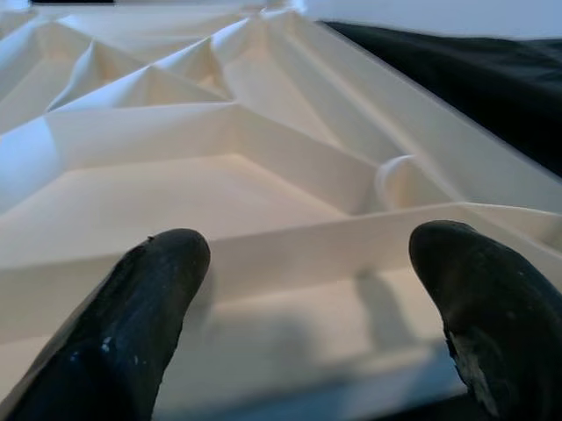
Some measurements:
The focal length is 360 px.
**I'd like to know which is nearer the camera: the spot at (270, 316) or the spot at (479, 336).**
the spot at (479, 336)

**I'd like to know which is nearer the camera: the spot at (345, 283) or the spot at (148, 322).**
the spot at (148, 322)

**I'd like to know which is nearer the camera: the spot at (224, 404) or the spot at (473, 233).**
the spot at (473, 233)

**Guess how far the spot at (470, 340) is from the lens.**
7.3 centimetres

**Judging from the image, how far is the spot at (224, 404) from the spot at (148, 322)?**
5.8 centimetres

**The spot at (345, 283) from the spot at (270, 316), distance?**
3.3 centimetres

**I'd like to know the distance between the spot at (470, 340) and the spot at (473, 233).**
2.4 centimetres

